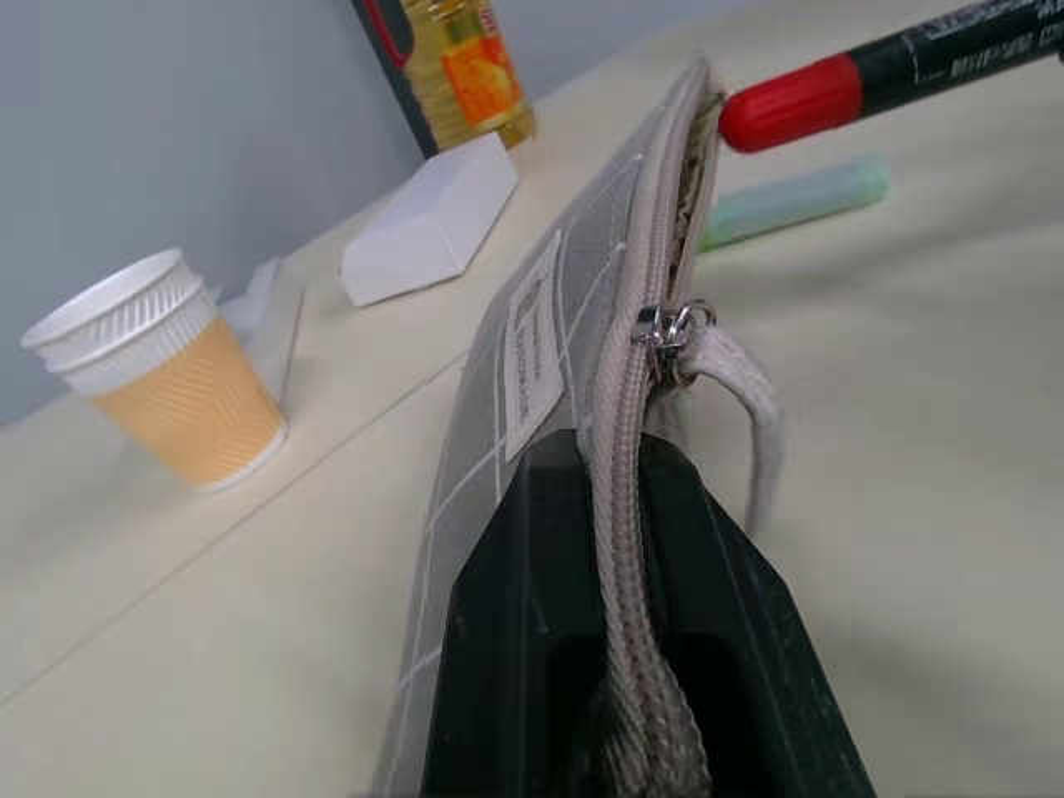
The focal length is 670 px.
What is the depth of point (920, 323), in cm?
20.9
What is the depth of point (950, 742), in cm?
11.6
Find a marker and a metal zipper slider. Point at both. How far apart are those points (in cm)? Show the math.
Marker: pixel (981, 40), depth: about 16.6 cm
Metal zipper slider: pixel (667, 325), depth: about 8.5 cm
Offset across the image: about 12.7 cm
Depth offset = 16.6 - 8.5 = 8.1 cm
Straight-line distance = sqrt(offset across the image^2 + depth offset^2) = sqrt(12.7^2 + 8.1^2) = 15.1 cm
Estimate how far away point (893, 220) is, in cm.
26.2
